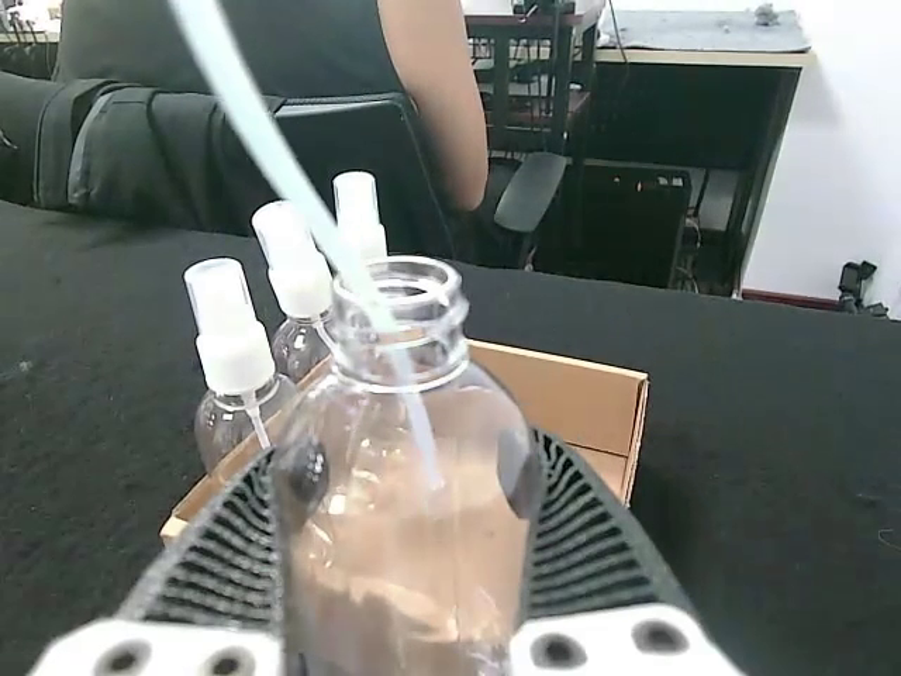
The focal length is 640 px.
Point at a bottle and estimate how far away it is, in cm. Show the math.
Location: (404, 552)
Opposite edges: (273, 466), (539, 466)
Apparent span = 539 − 273 = 266 px
Physical span ≈ 4.6 cm
Distance = focal length × physical span ÷ apparent span = 640 × 4.6 ÷ 266 = 11.1 cm
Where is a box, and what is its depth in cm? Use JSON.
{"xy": [589, 404], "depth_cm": 30.8}
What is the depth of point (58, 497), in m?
0.309
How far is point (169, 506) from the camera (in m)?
0.302
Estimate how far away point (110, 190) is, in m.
0.591
